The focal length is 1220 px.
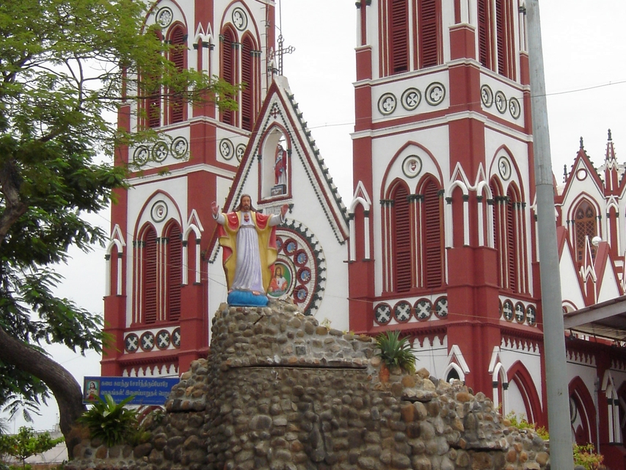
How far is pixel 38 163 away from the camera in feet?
73.4

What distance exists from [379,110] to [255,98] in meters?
8.41

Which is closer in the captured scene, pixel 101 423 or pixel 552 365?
pixel 552 365

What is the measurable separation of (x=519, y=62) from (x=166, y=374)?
15.2 metres

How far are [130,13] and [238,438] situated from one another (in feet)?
28.3

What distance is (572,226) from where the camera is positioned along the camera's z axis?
193 feet

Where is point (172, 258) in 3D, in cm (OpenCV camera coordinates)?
(-479, 81, 4167)

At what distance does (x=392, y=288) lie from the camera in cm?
3595

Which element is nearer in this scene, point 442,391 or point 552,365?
point 552,365

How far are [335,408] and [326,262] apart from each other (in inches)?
645

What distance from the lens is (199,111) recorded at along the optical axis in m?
41.6

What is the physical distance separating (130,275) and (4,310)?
50.4ft

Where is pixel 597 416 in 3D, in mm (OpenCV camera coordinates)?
(8840, 5631, 38023)

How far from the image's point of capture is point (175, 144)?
42.0 metres

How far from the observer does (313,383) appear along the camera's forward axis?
21.2m

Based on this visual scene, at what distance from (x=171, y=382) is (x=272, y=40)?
21.3 metres

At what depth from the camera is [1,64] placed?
22.4 m

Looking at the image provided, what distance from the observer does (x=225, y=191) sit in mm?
41807

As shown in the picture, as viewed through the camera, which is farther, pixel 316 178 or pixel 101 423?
pixel 316 178

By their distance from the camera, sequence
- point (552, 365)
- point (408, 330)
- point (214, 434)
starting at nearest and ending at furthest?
point (552, 365), point (214, 434), point (408, 330)

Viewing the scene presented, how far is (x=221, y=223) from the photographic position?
886 inches

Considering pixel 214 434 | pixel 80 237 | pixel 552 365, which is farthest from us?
pixel 80 237

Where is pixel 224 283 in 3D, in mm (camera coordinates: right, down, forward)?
(-2895, 1567, 39931)
